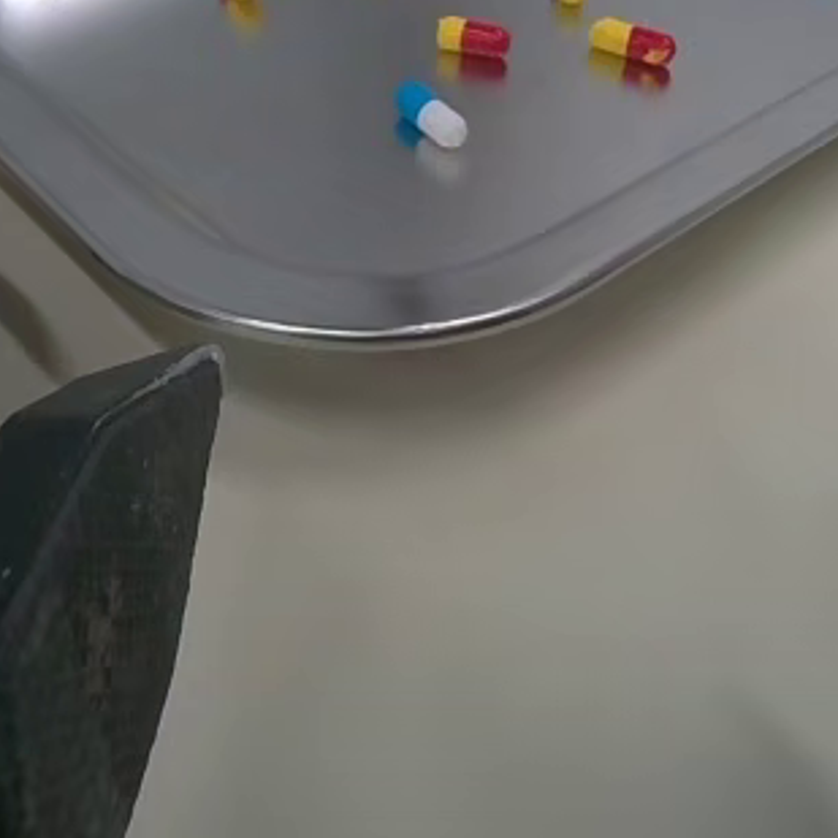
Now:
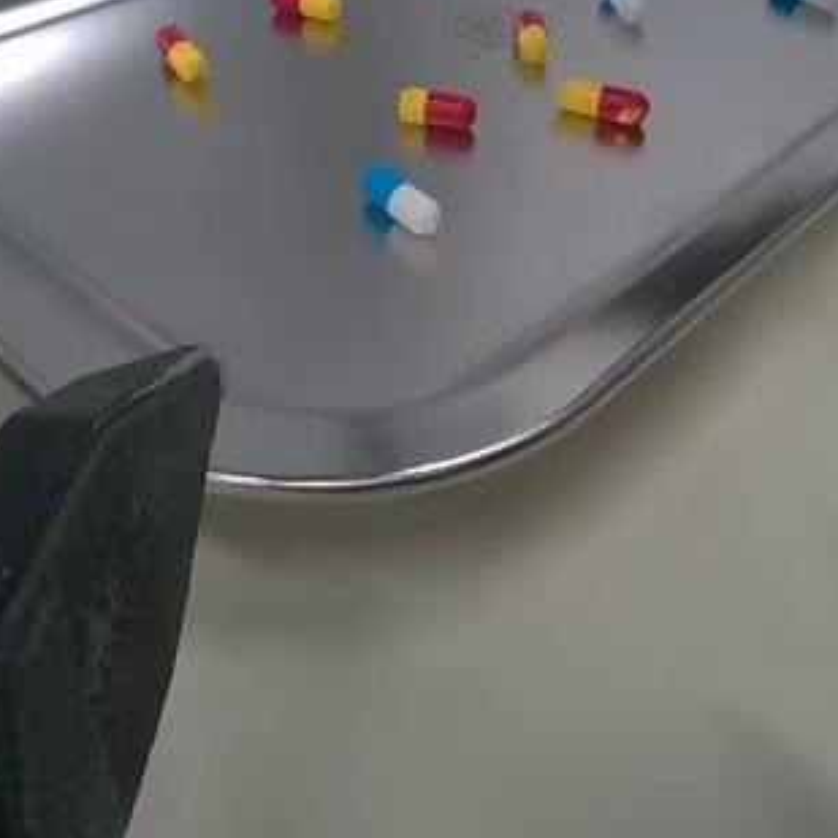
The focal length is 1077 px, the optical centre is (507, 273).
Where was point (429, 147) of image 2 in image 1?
[464, 72]
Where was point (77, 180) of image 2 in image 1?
[133, 78]
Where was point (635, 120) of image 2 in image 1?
[662, 61]
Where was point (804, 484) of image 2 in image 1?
[784, 389]
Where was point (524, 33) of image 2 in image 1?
out of view
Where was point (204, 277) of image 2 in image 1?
[244, 170]
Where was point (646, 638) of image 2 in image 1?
[621, 505]
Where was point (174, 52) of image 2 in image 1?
out of view
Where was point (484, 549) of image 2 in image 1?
[480, 418]
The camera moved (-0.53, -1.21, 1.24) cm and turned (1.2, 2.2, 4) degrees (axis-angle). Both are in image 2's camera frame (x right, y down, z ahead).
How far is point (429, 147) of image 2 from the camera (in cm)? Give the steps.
Same point in image 1: (464, 72)
Lens distortion: small
Corrected for the turn = (464, 72) rotated by (-1.2, -2.2, -4) degrees = (410, 100)
Disparity in y = 100 - 147 = -47 px
Pixels from centre = 100 - 273 = -173 px
Depth = (focal length × move down - pixels from centre × move ahead) / disparity = (1077 × (-1.21) - (-173) × 1.24) / (-47) = (-1303.17 - (-214.52)) / (-47) = -1088.65 / (-47) = 23.2 cm
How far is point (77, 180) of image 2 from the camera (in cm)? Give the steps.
Same point in image 1: (133, 78)
Lens distortion: small
Corrected for the turn = (133, 78) rotated by (-1.2, -2.2, -4) degrees = (75, 127)
Disparity in y = 127 - 180 = -53 px
Pixels from centre = 127 - 273 = -146 px
Depth = (focal length × move down - pixels from centre × move ahead) / disparity = (1077 × (-1.21) - (-146) × 1.24) / (-53) = (-1303.17 - (-181.04)) / (-53) = -1122.13 / (-53) = 21.2 cm
